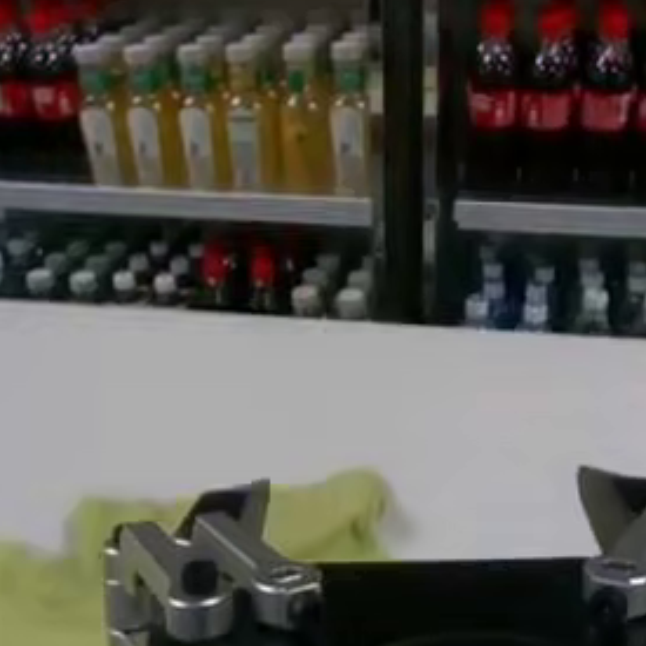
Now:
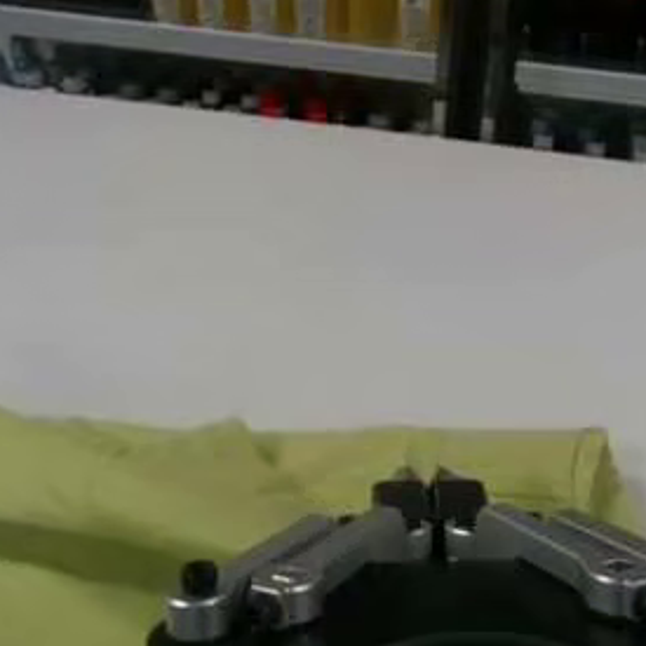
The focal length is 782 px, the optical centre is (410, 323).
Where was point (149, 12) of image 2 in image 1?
[88, 176]
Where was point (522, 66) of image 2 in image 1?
[461, 205]
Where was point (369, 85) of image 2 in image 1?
[312, 231]
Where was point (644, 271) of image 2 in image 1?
[564, 475]
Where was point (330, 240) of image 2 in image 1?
[230, 466]
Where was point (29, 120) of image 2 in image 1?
out of view
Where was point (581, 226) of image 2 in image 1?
[499, 421]
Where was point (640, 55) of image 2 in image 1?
[575, 186]
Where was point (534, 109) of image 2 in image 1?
[481, 238]
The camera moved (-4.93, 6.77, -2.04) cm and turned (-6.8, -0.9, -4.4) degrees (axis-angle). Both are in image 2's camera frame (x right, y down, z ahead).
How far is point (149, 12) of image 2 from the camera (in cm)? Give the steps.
Match in image 1: (88, 176)
Lens distortion: small
With the camera's turn undone = (88, 176) rotated by (6.8, 0.9, 4.4) degrees = (108, 54)
Shift in y = 54 - 12 = 42 px
Pixels from centre = 54 - 323 = -269 px
Depth = (focal length * move down - pixels from centre * move ahead) / shift = (782 * 6.77 - (-269) * (-2.04)) / 42 = (5294.14 - 548.76) / 42 = 4745.38 / 42 = 113.0 cm
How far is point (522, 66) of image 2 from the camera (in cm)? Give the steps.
Match in image 1: (461, 205)
Lens distortion: small
With the camera's turn undone = (461, 205) rotated by (6.8, 0.9, 4.4) degrees = (488, 113)
Shift in y = 113 - 66 = 47 px
Pixels from centre = 113 - 323 = -210 px
Depth = (focal length * move down - pixels from centre * move ahead) / shift = (782 * 6.77 - (-210) * (-2.04)) / 47 = (5294.14 - 428.4) / 47 = 4865.74 / 47 = 103.5 cm
